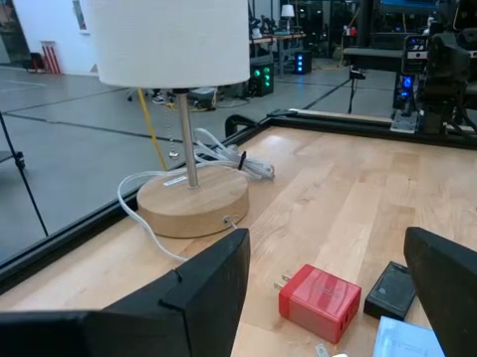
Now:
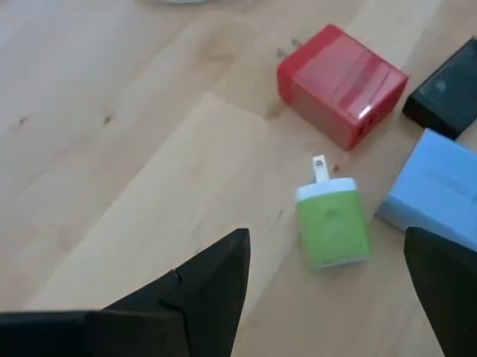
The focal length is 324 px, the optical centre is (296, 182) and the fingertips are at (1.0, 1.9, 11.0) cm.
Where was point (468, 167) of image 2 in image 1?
[414, 333]
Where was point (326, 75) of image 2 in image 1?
[310, 293]
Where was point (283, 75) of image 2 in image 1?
[282, 297]
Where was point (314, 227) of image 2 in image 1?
out of view
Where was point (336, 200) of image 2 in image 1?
out of view
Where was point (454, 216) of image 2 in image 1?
out of view
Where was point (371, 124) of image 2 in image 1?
[346, 322]
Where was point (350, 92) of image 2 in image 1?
[328, 302]
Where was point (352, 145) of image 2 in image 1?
[337, 339]
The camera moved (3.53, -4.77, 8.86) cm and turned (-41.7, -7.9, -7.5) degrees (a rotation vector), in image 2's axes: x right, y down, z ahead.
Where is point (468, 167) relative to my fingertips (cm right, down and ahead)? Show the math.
Match in image 1: (414, 333)
Lens distortion: small
Corrected for the turn = (414, 333) rotated by (41.7, 7.9, 7.5) degrees = (453, 104)
Shift in y = 104 - 167 = -63 px
Pixels from centre = 104 - 182 = -78 px
Depth = (focal length × move down - pixels from centre × move ahead) / shift = (324 × (-4.77) - (-78) × 8.86) / (-63) = (-1545.48 - (-691.08)) / (-63) = -854.4 / (-63) = 13.6 cm
Right of the camera = (x - centre x) × depth / focal length = (468 - 296) × 13.6 / 324 = 7.2 cm
Down from the camera = (y - centre y) × depth / focal length = (167 - 182) × 13.6 / 324 = -0.6 cm
From the fingertips = (right, down, depth) - fingertips = (7.2, -0.6, 13.6) - (1.0, 1.9, 11.0) = (6.2, -2.5, 2.6) cm
If I closed now, would that point be between the fingertips? no
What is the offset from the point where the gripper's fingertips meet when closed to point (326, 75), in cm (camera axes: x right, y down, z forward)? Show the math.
Match in image 1: (310, 293)
Lens distortion: small
Corrected for the turn = (310, 293) rotated by (41.7, 7.9, 7.5) degrees = (359, 50)
Shift in x = 359 - 326 = 33 px
Pixels from centre = 359 - 296 = 63 px
Depth = (focal length × move right - pixels from centre × move ahead) / shift = (324 × 3.53 - 63 × 8.86) / 33 = (1143.72 - 558.18) / 33 = 585.54 / 33 = 17.7 cm
Right of the camera = (x - centre x) × depth / focal length = (326 - 296) × 17.7 / 324 = 1.6 cm
Down from the camera = (y - centre y) × depth / focal length = (75 - 182) × 17.7 / 324 = -5.8 cm
From the fingertips = (right, down, depth) - fingertips = (1.6, -5.8, 17.7) - (1.0, 1.9, 11.0) = (0.6, -7.7, 6.7) cm
If I closed now, would that point be between the fingertips? no
